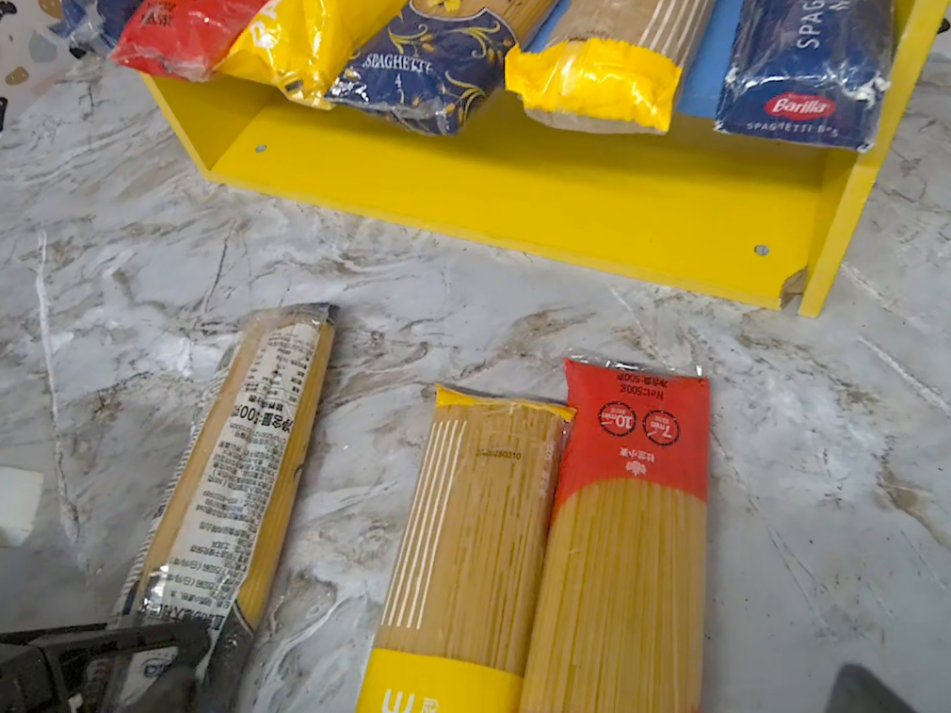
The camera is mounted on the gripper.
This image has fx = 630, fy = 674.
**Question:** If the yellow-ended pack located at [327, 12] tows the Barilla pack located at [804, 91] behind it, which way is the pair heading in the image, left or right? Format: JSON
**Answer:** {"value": "left"}

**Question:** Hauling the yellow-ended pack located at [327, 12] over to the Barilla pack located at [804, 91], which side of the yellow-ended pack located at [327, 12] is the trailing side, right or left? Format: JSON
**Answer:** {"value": "left"}

